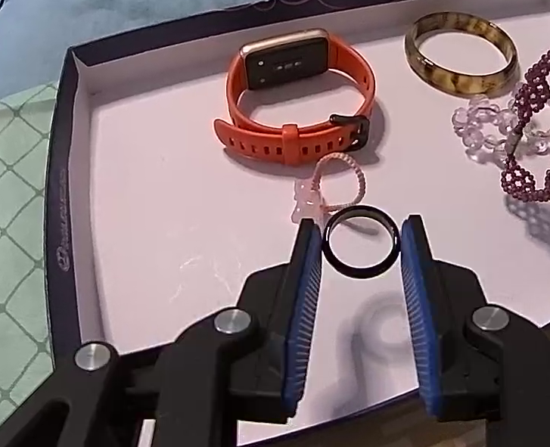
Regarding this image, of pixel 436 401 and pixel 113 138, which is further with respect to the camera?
pixel 113 138

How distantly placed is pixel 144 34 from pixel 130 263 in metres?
0.111

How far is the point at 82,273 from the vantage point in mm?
163

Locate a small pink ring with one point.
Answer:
[334,185]

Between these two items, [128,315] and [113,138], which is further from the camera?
[113,138]

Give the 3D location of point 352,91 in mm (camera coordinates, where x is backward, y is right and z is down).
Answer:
(-212, 37, -62)

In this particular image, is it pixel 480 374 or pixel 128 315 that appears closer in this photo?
pixel 480 374

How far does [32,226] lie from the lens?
18.6cm

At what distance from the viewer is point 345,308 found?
158 mm

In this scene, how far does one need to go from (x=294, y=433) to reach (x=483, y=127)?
0.156 m

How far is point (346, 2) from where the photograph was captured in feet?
0.720

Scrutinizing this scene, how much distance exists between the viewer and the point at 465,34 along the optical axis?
0.231 meters

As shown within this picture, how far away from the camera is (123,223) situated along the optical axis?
0.604ft

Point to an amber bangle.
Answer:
(460,60)

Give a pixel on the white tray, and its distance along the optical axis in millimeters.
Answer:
[66, 169], 175 millimeters

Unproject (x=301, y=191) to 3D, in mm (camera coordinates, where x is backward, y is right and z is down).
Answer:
(-179, 10, -12)

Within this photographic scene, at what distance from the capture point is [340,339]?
0.153 meters

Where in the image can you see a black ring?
[358, 244]

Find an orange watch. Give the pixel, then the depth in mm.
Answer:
(300, 99), 212 mm

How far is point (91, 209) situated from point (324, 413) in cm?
12.1

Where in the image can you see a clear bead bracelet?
(475,121)

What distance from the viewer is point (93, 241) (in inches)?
7.10
